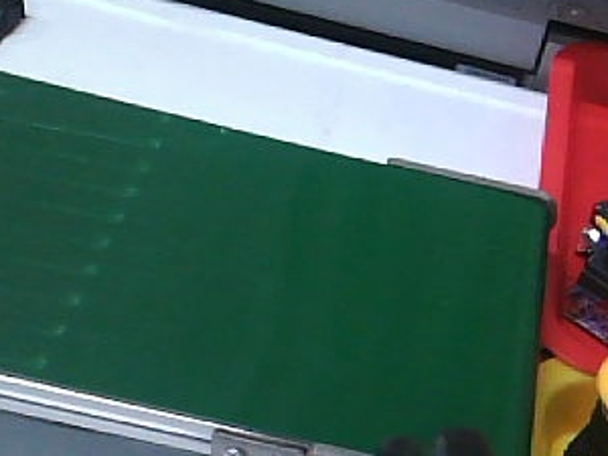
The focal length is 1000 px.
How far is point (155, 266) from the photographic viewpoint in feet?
1.280

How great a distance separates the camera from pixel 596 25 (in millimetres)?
556

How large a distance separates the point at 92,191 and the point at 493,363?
174 millimetres

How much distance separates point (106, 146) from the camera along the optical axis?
17.00 inches

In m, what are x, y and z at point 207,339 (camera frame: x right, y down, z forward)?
(-0.034, 0.040, 0.368)

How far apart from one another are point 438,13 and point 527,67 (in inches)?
2.59

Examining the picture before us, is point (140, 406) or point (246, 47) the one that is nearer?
point (140, 406)

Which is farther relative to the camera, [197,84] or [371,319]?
[197,84]

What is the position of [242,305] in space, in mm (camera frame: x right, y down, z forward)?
(-23, 29, 381)

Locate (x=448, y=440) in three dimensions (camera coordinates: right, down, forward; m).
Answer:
(0.016, 0.024, 0.110)

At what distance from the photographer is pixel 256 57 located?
60.2cm

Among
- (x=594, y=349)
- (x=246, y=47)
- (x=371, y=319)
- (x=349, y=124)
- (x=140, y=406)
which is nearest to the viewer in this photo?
(x=140, y=406)

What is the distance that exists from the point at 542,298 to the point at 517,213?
0.148 feet

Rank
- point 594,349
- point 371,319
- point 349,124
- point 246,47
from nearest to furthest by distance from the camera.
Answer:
point 371,319
point 594,349
point 349,124
point 246,47

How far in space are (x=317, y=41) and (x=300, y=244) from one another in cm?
24.5

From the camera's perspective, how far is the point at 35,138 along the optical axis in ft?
1.416

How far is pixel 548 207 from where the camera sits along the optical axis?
43.6 centimetres

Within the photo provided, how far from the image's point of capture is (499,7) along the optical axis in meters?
0.566

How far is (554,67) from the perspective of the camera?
571 mm

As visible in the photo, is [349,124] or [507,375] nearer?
[507,375]

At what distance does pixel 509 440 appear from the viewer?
35.0 centimetres

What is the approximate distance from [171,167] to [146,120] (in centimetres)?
3.0

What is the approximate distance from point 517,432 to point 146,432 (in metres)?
0.131
